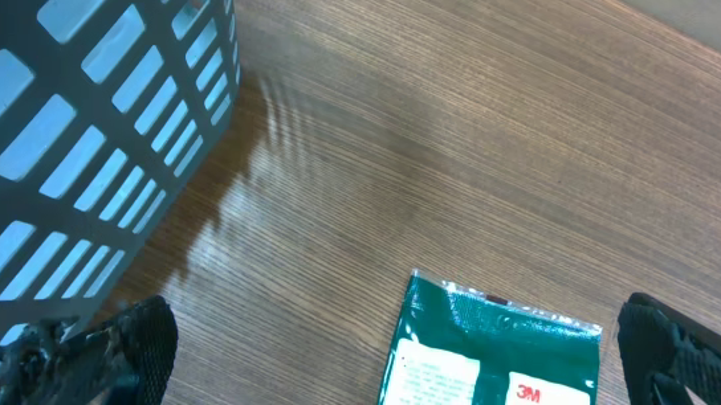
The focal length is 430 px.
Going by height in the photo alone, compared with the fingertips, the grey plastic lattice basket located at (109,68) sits higher.
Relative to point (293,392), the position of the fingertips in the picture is higher.
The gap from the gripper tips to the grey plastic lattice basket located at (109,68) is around 12.8 cm.
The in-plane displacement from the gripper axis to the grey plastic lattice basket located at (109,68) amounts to 9.8 cm left and 3.9 cm up.
